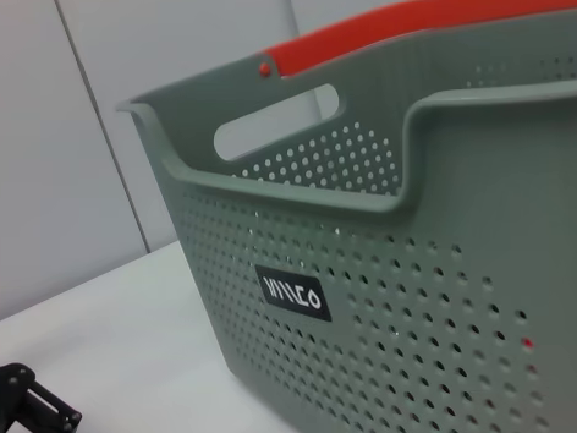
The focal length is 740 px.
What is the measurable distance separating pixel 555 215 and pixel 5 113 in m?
0.63

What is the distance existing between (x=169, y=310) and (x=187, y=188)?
26.5cm

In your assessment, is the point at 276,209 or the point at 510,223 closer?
the point at 510,223

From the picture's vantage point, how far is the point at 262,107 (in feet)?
1.72

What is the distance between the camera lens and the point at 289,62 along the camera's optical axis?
531mm

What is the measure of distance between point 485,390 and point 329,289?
79mm

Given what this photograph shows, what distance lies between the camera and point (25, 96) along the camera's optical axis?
28.60 inches

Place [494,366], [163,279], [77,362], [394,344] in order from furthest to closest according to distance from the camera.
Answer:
1. [163,279]
2. [77,362]
3. [394,344]
4. [494,366]

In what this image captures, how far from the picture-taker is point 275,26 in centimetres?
83.7

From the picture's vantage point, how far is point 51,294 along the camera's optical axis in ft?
2.53

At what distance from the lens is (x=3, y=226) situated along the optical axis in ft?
2.42

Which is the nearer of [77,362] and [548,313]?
[548,313]

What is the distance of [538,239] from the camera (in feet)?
0.72

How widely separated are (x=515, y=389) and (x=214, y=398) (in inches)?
10.53

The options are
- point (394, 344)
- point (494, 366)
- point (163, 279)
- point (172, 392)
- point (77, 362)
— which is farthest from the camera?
point (163, 279)

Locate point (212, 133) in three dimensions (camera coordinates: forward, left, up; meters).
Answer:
(0.504, 0.052, 0.056)

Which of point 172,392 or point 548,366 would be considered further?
point 172,392

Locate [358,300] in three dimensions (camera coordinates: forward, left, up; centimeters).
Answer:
(30.3, -2.9, -3.4)

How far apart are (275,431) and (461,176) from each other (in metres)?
0.25

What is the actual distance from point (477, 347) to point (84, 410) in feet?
1.13

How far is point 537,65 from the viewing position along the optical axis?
1.575 feet

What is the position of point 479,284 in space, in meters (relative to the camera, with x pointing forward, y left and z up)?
(0.245, -0.063, -0.022)

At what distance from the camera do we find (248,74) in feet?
1.69
